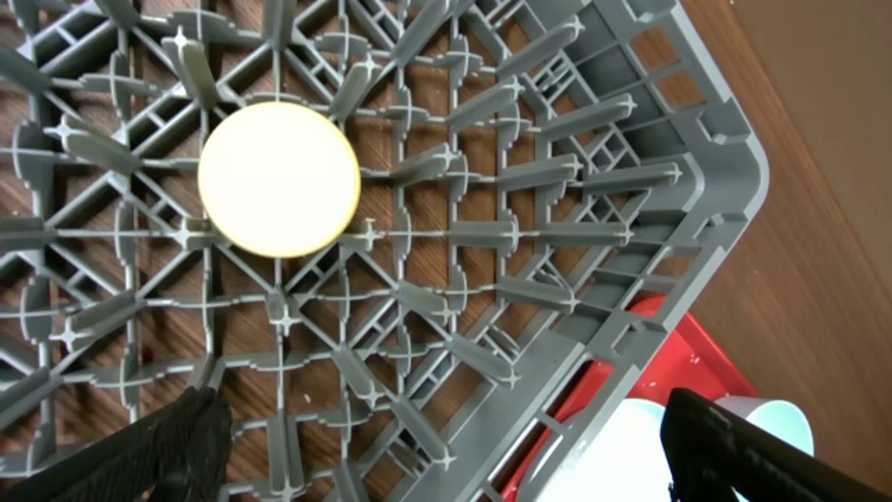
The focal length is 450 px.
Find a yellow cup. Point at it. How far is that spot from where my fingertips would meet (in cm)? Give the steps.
Where the fingertips would meet: at (442, 412), depth ~ 9.5 cm
Yellow cup: at (280, 177), depth ~ 16.4 cm
Forward = object depth - fingertip depth = 16.4 - 9.5 = 6.9 cm
Right of the fingertips ~ -5.9 cm
Down from the fingertips ~ -6.1 cm
Total distance = sqrt(forward**2 + right**2 + down**2) = sqrt(6.9**2 + (-5.9)**2 + (-6.1)**2) = 10.9 cm
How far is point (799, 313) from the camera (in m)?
0.470
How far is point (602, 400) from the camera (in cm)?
25.0
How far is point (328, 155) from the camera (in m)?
0.168
